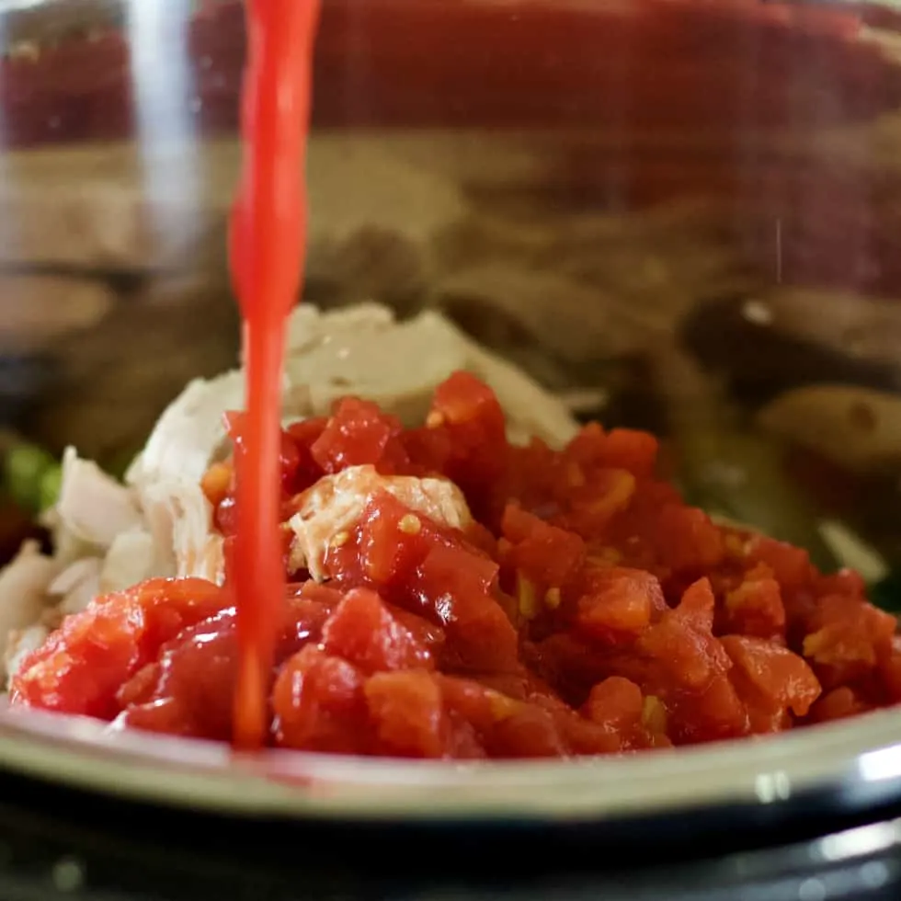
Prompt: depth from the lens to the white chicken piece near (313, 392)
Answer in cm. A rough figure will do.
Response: 30

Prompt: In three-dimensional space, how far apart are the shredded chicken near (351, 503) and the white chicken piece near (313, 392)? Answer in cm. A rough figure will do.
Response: 6

